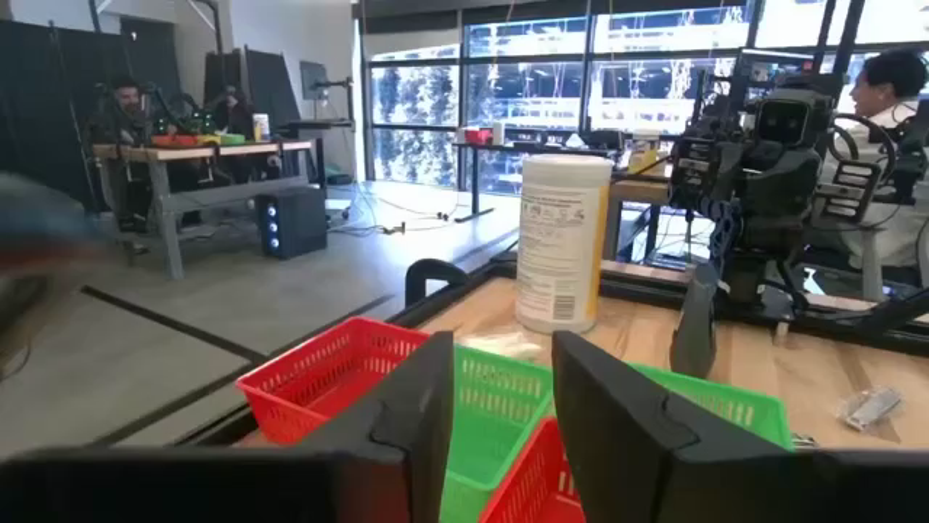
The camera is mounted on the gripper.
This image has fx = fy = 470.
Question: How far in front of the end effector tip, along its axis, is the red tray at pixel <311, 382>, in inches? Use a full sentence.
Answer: Ignoring sideways offset, the red tray at pixel <311, 382> is ahead of the fingertips along the tool axis by 11.1in.

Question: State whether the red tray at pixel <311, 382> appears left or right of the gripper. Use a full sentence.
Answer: Relative to the gripper, the red tray at pixel <311, 382> is on the left.

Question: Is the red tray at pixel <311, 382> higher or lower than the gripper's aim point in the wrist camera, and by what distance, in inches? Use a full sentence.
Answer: In the wrist camera image, the vertical offset of the red tray at pixel <311, 382> from the gripper's pointing line is 7.9in down.

